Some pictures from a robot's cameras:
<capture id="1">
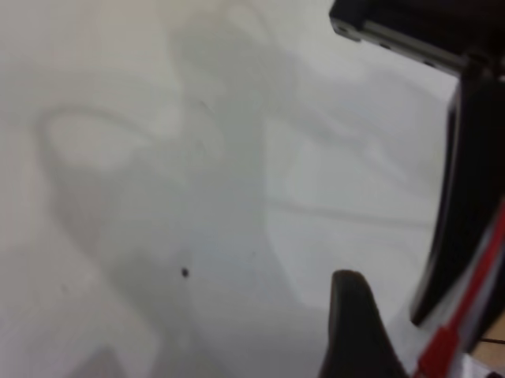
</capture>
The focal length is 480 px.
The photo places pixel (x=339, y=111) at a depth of 349 mm.
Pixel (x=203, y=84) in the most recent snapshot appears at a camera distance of 280 mm.
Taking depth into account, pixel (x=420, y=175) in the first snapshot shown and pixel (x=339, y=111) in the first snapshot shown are 88 mm apart.
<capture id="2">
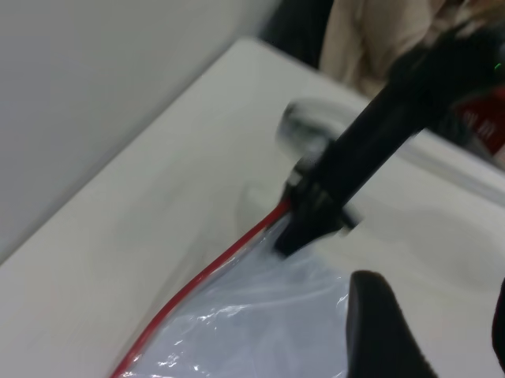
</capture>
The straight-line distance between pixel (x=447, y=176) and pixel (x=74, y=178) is 506 mm.
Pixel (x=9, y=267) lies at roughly 490 mm from the camera.
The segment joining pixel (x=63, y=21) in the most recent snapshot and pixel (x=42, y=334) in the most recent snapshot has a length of 282 mm.
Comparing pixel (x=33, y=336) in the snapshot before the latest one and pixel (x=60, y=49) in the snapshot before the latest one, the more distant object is pixel (x=60, y=49) in the snapshot before the latest one.
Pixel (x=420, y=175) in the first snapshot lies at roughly 382 mm from the camera.
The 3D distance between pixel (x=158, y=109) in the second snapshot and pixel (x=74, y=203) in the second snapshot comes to 178 mm.
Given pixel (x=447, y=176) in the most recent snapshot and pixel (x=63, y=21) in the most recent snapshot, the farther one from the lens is pixel (x=447, y=176) in the most recent snapshot.
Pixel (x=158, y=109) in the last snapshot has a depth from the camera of 653 mm.
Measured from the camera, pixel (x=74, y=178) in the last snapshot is 550 mm away.
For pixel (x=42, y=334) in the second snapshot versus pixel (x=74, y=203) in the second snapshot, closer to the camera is pixel (x=42, y=334) in the second snapshot.
